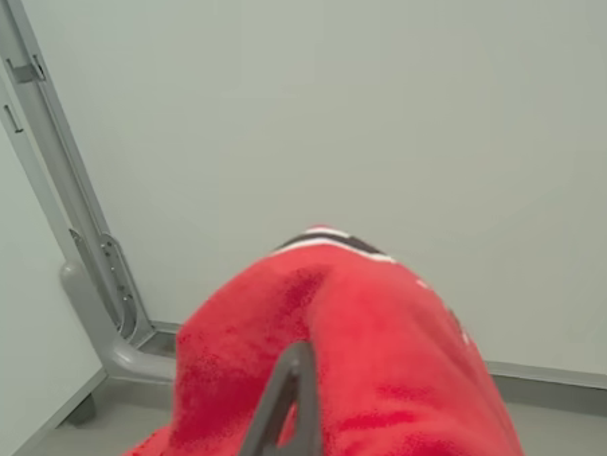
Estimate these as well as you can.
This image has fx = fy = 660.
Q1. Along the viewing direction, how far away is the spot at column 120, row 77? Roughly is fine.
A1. 34 in

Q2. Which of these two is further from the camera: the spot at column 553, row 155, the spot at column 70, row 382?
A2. the spot at column 70, row 382

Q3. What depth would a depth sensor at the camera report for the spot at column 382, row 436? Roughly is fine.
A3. 3 in

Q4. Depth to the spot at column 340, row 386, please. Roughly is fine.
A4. 4 in

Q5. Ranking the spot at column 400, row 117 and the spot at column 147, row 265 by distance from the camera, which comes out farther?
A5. the spot at column 147, row 265

